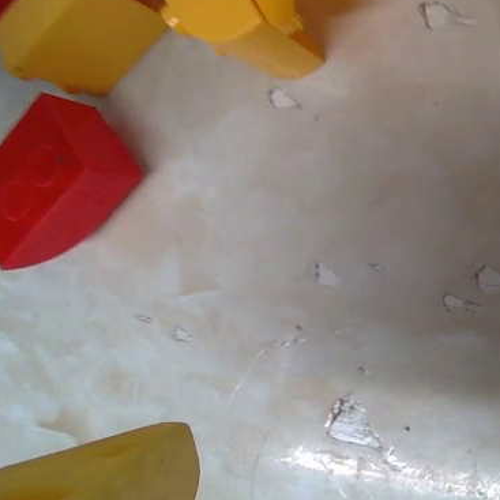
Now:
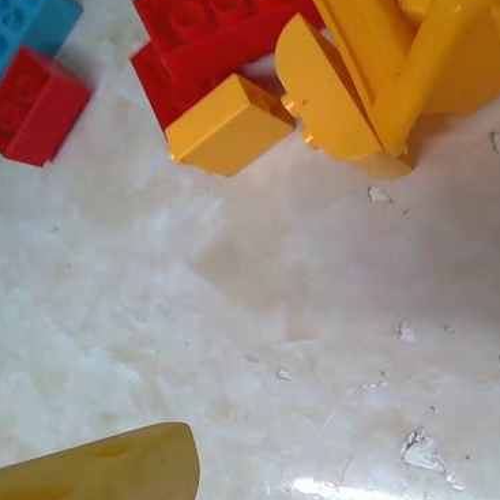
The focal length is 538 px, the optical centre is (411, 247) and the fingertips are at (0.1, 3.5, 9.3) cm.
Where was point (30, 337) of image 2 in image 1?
out of view
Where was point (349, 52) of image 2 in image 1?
out of view
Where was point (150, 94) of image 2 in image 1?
out of view
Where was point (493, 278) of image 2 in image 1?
[430, 198]
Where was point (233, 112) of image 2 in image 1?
out of view
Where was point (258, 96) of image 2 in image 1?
out of view
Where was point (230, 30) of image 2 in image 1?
out of view
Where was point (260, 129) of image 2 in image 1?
[121, 21]
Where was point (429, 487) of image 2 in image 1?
[362, 466]
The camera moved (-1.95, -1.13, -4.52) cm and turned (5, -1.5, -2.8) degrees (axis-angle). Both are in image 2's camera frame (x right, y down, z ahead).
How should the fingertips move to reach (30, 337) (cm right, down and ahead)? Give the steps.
In image 1: out of view, so can't triangulate
Depth: about 26.7 cm
Right of the camera: about -19.2 cm
Down from the camera: about 4.5 cm
Offset = (right, down, depth) - fingertips = (-19.2, 4.5, 26.7) - (0.1, 3.5, 9.3) = (-19.3, 1.0, 17.4) cm
Is that point where the fingertips would close? no
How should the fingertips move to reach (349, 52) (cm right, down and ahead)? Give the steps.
In image 1: out of view, so can't triangulate
Depth: about 18.1 cm
Right of the camera = (x - centre x) * depth / focal length = (349 - 411) * 18.1 / 538 = -2.1 cm
Down from the camera = (y - centre y) * depth / focal length = (52 - 247) * 18.1 / 538 = -6.6 cm
Offset = (right, down, depth) - fingertips = (-2.1, -6.6, 18.1) - (0.1, 3.5, 9.3) = (-2.2, -10.1, 8.8) cm
Is that point where the fingertips would close? no
